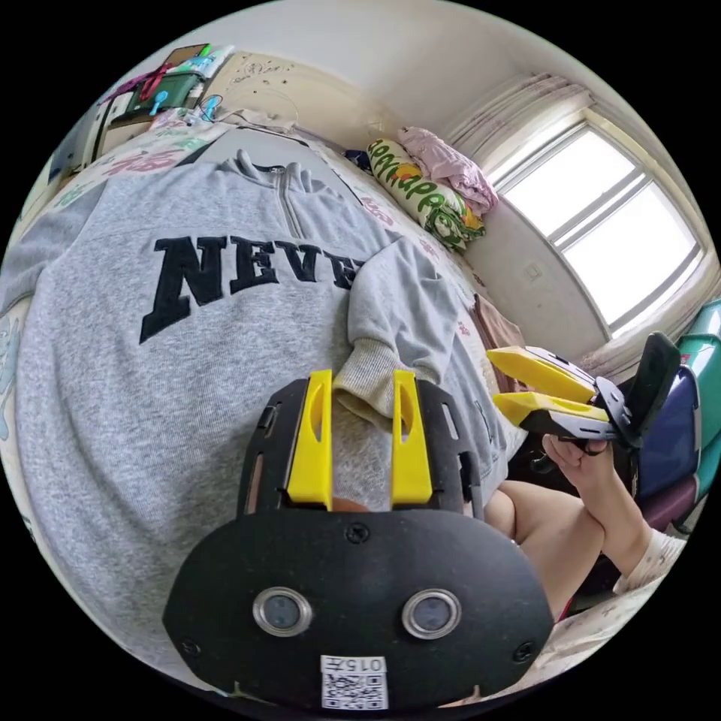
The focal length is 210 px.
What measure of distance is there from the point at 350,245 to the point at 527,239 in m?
1.671

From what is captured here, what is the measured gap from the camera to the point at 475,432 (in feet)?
1.090

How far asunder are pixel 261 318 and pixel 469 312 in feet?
2.531

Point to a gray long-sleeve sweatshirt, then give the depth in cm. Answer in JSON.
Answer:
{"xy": [187, 338], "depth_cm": 14.9}

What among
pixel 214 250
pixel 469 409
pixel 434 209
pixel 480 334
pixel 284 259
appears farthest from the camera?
pixel 434 209

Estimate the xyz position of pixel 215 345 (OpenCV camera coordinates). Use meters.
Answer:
(-0.133, -0.021, 0.162)

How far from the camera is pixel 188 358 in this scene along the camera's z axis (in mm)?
144

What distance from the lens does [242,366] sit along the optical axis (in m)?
0.170

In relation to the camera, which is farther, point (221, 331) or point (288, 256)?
point (288, 256)

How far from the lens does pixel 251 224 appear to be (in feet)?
0.834

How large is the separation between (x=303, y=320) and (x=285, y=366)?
0.065 m

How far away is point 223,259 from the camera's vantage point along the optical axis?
0.655 ft

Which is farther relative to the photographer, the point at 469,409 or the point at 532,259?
the point at 532,259

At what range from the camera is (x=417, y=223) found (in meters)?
1.199

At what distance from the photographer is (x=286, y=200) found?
0.340 meters

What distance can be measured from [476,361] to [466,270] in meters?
1.144

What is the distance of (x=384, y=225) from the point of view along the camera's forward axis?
0.657 m

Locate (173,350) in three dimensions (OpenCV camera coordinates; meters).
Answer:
(-0.164, -0.015, 0.138)
